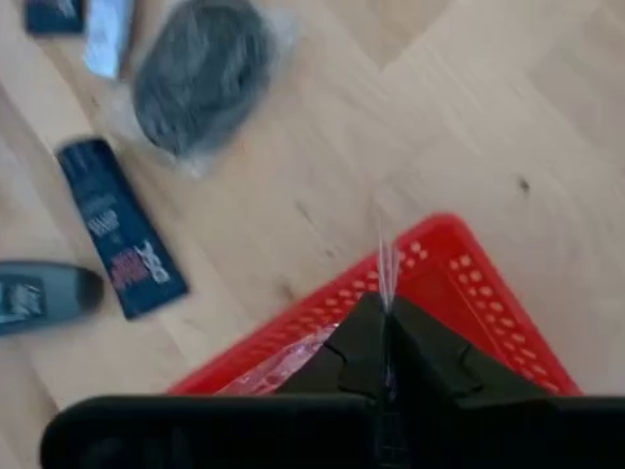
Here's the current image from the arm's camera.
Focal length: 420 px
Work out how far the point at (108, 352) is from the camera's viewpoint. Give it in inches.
10 in.
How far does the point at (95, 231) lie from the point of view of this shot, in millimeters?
244 mm.
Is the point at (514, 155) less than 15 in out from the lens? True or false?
True.
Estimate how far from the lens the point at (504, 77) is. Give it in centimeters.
20 cm.
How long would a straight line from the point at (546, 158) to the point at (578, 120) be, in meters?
0.02 m.
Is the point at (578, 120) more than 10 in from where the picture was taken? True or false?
False.
